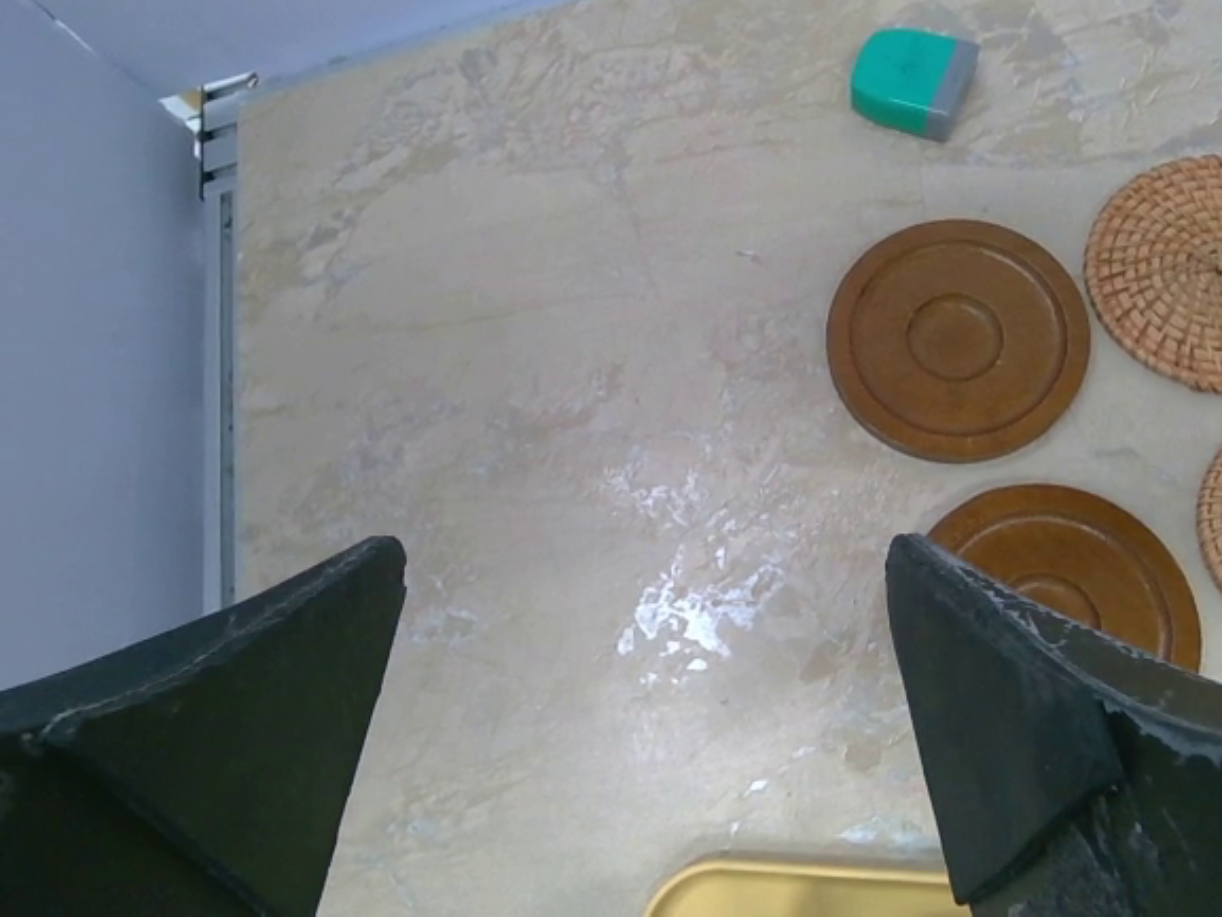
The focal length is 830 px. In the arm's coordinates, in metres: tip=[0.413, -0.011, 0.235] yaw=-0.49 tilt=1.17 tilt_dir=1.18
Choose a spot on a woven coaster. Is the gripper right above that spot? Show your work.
Woven coaster: at (1220, 261)
Going straight down, the gripper lands at: (774, 635)
Gap right in the picture: about 0.196 m
Gap up in the picture: about 0.150 m
Picture right, in the arm's axes = (cos(yaw), sin(yaw)) = (cos(-0.49), sin(-0.49)) = (0.882, -0.471)
Picture up, in the arm's axes = (-sin(yaw), cos(yaw)) = (0.471, 0.882)
Move = gap right * picture right + gap up * picture up = 0.196 * (0.882, -0.471) + 0.150 * (0.471, 0.882) = (0.244, 0.040) m
Target = tip + move = (0.413, -0.011) + (0.244, 0.040) = (0.657, 0.029) m
Distance to move = sqrt(0.244^2 + 0.040^2) = 0.247 m
Lined up (within 0.02 m)? 0.247 >= 0.02, so no
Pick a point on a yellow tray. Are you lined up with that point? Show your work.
Yellow tray: at (712, 886)
Going straight down, the gripper lands at: (774, 635)
Gap right in the picture: about -0.027 m
Gap up in the picture: about -0.095 m
Picture right, in the arm's axes = (cos(yaw), sin(yaw)) = (cos(-0.49), sin(-0.49)) = (0.882, -0.471)
Picture up, in the arm's axes = (-sin(yaw), cos(yaw)) = (0.471, 0.882)
Move = gap right * picture right + gap up * picture up = -0.027 * (0.882, -0.471) + (-0.095) * (0.471, 0.882) = (-0.069, -0.071) m
Target = tip + move = (0.413, -0.011) + (-0.069, -0.071) = (0.344, -0.082) m
Distance to move = sqrt((-0.069)^2 + (-0.071)^2) = 0.099 m
Lined up (within 0.02 m)? 0.099 >= 0.02, so no
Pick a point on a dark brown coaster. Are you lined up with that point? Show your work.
Dark brown coaster: at (958, 322)
Going straight down, the gripper lands at: (774, 635)
Gap right in the picture: about 0.086 m
Gap up in the picture: about 0.131 m
Picture right, in the arm's axes = (cos(yaw), sin(yaw)) = (cos(-0.49), sin(-0.49)) = (0.882, -0.471)
Picture up, in the arm's axes = (-sin(yaw), cos(yaw)) = (0.471, 0.882)
Move = gap right * picture right + gap up * picture up = 0.086 * (0.882, -0.471) + 0.131 * (0.471, 0.882) = (0.138, 0.075) m
Target = tip + move = (0.413, -0.011) + (0.138, 0.075) = (0.551, 0.064) m
Distance to move = sqrt(0.138^2 + 0.075^2) = 0.157 m
Lined up (within 0.02 m)? 0.157 >= 0.02, so no
